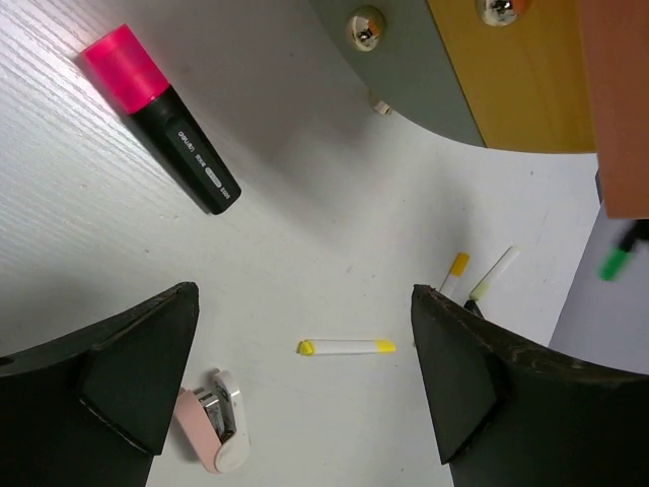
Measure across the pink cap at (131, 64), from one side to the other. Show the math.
Real size ≈ 2.5 cm
Edges: (105, 84), (147, 54)
Size in pixels = sqrt((147 - 105)^2 + (84 - 54)^2) = 52 px
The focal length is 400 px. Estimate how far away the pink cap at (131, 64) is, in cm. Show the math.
Distance from the camera = focal length * real size / size in pixels = 400 * 2.5 / 52 = 19.2 cm
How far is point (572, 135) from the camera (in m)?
0.208
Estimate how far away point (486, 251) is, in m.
0.513
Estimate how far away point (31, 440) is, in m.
0.065
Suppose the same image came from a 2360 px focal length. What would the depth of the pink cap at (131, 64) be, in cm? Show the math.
Distance from the camera = focal length * real size / size in pixels = 2360 * 2.5 / 52 = 113.5 cm
